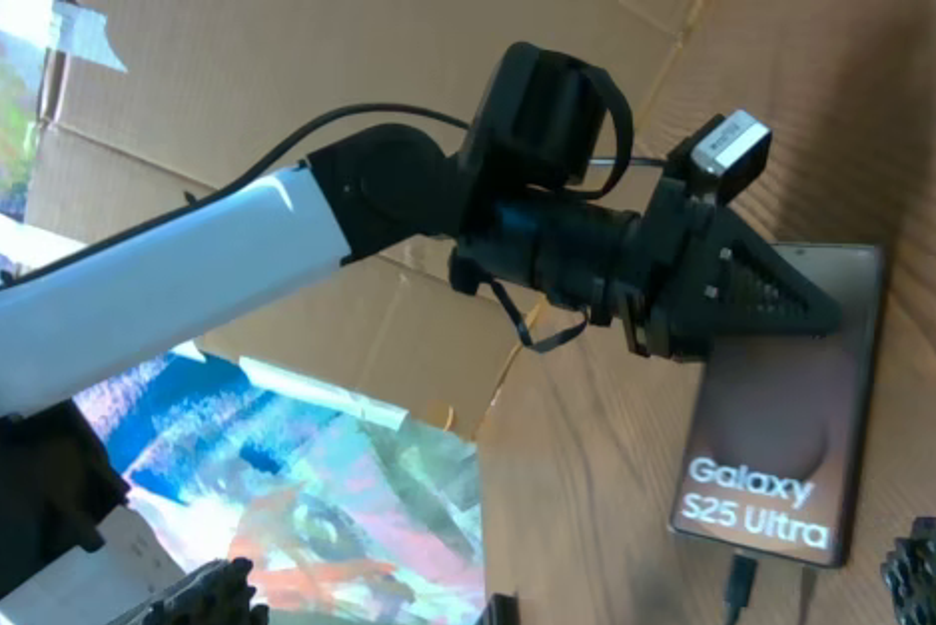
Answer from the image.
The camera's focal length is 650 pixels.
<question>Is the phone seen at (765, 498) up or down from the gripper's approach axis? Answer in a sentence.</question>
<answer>For pointing at the phone seen at (765, 498), the required vertical shift in the gripper frame is down.</answer>
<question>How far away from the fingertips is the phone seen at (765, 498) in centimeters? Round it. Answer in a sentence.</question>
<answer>The phone seen at (765, 498) sits 24cm from the gripper's fingertips.</answer>
